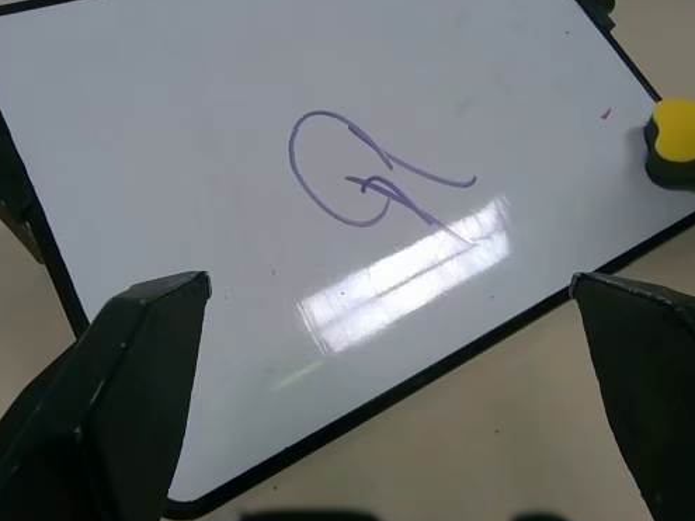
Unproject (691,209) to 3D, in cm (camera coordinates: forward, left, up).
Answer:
(25.9, -16.4, 2.4)

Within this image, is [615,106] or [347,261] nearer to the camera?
[347,261]

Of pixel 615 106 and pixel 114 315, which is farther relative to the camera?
pixel 615 106

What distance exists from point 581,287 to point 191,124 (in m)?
0.164

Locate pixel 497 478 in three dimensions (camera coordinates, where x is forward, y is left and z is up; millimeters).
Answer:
(199, -54, -78)

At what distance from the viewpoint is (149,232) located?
0.198 m

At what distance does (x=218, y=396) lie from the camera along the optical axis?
185mm

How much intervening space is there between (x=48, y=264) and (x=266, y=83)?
0.110 m

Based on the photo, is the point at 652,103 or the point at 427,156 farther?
the point at 652,103

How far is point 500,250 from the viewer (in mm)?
227

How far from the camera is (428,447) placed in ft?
0.685

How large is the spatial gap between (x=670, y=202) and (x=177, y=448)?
0.837 feet

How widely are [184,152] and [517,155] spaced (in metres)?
0.144

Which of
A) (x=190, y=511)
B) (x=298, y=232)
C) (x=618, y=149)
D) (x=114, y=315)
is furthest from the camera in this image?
(x=618, y=149)

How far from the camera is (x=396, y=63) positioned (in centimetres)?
25.0

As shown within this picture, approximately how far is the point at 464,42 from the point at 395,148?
0.075m

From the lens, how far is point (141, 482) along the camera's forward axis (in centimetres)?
7.1

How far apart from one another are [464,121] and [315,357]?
12.7 cm

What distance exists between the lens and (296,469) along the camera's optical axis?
0.201 meters

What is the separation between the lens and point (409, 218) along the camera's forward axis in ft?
0.733

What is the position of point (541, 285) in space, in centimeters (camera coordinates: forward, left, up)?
(22.5, -7.9, -1.0)

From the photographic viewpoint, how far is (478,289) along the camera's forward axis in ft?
0.714

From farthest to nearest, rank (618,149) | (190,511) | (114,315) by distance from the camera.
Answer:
(618,149), (190,511), (114,315)
